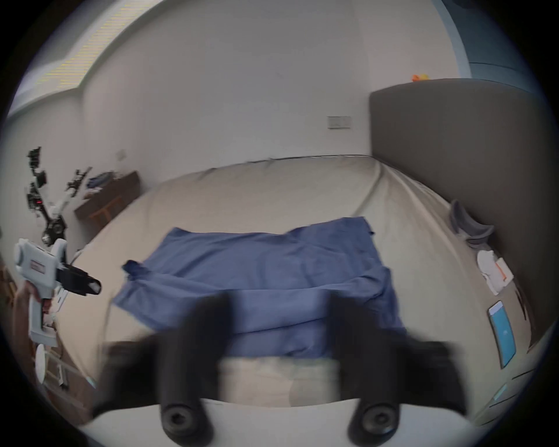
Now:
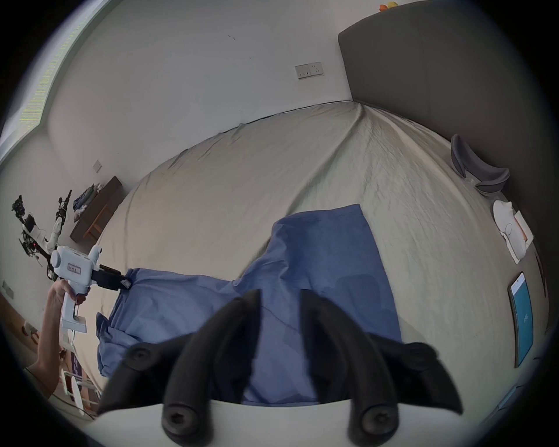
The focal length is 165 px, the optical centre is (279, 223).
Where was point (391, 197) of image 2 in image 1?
[400, 244]
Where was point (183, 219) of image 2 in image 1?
[223, 233]
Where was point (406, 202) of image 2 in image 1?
[411, 248]
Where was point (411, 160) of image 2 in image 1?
[417, 217]
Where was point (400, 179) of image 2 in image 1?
[407, 232]
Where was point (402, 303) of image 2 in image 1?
[407, 312]
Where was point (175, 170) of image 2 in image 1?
[204, 185]
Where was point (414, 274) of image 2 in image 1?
[415, 295]
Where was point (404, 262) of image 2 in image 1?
[408, 287]
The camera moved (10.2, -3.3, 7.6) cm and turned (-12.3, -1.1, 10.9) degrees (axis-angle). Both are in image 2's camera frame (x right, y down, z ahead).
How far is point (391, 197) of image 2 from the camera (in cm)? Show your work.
Match in image 1: (400, 244)
Lens distortion: too large to triangulate
Depth ≈ 25.3 cm
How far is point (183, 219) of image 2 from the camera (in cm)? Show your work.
Match in image 1: (223, 233)
Lens distortion: too large to triangulate
Depth ≈ 41.2 cm
